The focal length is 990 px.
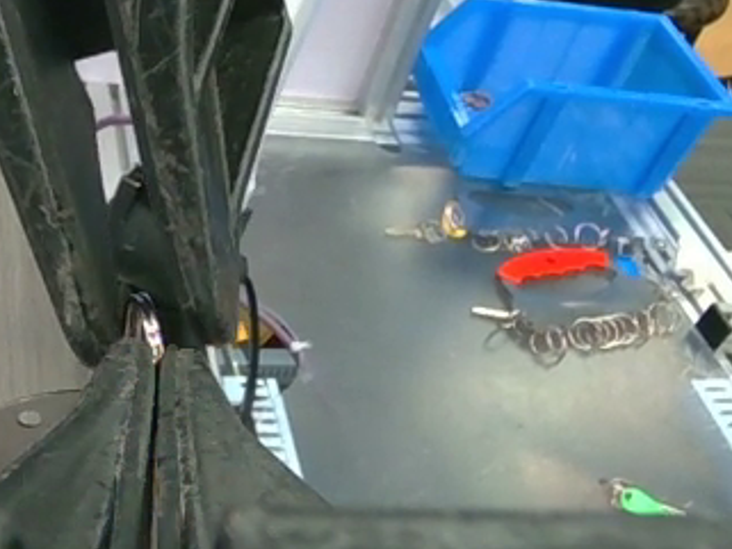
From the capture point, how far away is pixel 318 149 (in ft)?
2.968

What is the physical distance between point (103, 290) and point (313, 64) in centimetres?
79.8

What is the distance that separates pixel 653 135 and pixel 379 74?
24.6cm

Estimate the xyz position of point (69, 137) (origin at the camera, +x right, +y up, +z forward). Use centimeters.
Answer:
(-4.5, 2.1, 14.4)

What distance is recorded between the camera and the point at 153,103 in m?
0.141

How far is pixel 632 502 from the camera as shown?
0.714 meters

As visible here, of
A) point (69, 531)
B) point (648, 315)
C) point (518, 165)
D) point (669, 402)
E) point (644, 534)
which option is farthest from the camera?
point (518, 165)

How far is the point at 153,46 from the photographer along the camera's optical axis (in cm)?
14.0

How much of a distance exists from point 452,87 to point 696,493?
40.2 centimetres

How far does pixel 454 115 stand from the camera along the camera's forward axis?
2.986ft

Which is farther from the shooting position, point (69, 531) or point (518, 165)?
point (518, 165)

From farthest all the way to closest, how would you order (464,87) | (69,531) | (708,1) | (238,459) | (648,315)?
(708,1) > (464,87) > (648,315) > (238,459) > (69,531)

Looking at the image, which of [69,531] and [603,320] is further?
[603,320]

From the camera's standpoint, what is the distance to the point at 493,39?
3.236 feet

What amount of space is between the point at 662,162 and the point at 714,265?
10.5 cm

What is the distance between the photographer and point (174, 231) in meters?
0.143

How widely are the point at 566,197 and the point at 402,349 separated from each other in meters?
0.290

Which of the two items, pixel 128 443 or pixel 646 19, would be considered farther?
pixel 646 19

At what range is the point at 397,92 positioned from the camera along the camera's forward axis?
0.946m

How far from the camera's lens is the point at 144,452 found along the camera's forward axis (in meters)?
0.098

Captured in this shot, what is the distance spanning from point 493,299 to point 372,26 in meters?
0.274

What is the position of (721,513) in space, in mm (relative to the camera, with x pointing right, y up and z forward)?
(236, -162, 736)

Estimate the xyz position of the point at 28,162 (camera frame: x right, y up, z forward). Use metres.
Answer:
(-0.050, 0.017, 0.140)
